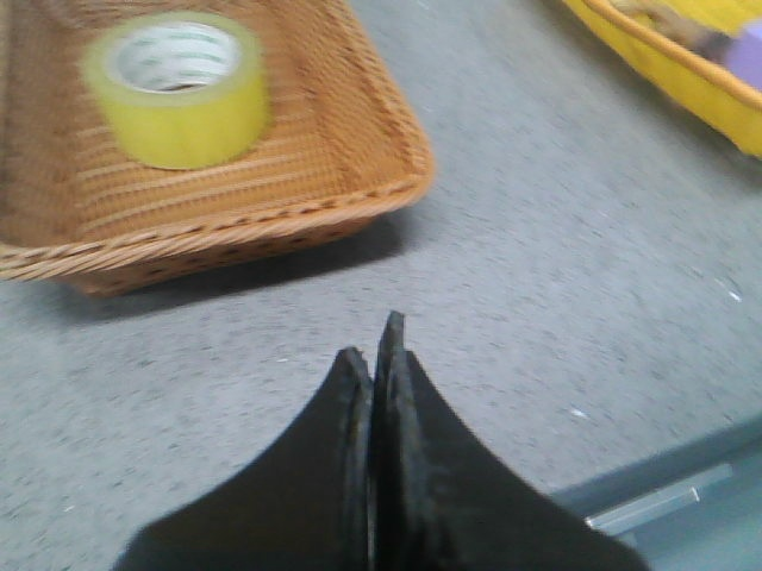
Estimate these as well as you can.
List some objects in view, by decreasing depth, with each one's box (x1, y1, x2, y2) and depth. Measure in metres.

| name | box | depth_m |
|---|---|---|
| yellow tape roll | [82, 12, 270, 169] | 0.441 |
| yellow basket | [564, 0, 762, 156] | 0.401 |
| brown wicker basket | [0, 0, 433, 295] | 0.397 |

